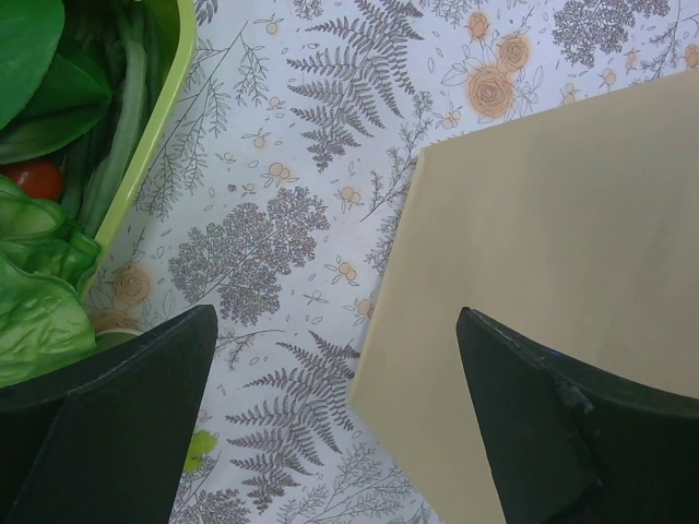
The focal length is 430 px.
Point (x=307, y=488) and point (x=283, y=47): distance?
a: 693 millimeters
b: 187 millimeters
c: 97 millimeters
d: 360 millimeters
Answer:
d: 360 millimeters
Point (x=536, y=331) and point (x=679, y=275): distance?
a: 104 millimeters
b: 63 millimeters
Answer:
b: 63 millimeters
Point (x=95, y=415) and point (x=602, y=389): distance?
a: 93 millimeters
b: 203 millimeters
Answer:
a: 93 millimeters
